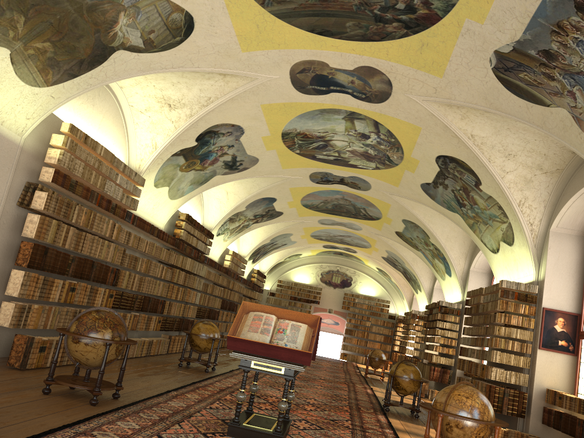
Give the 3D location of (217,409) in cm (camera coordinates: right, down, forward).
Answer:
(-136, 326, 915)

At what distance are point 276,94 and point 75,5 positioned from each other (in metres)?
5.52

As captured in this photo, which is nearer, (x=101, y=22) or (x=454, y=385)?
(x=454, y=385)

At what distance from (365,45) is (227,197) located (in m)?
11.9

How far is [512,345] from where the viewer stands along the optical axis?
12086 mm

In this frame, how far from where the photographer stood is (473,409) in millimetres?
7122

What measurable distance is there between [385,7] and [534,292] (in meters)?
7.67

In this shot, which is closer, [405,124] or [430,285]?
[405,124]

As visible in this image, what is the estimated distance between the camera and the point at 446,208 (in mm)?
16800

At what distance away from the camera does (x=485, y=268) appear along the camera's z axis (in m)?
20.1

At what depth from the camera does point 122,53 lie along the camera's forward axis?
9806 mm

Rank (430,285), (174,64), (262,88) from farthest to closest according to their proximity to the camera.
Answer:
(430,285)
(262,88)
(174,64)

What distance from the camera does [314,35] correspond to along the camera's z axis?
10207mm

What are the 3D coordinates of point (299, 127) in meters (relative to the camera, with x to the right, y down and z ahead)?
(0.23, -2.99, 14.86)

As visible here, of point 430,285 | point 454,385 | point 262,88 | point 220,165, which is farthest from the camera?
point 430,285

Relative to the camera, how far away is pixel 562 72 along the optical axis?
8071 mm

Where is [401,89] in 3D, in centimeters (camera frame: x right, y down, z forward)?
(248, -316, 1146)

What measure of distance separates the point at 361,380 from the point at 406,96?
13.7 meters

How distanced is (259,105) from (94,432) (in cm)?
936

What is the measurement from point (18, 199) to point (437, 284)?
22545mm

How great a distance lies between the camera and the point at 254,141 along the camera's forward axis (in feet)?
51.3

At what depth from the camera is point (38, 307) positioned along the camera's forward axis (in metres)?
10.0

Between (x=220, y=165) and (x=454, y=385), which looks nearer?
(x=454, y=385)
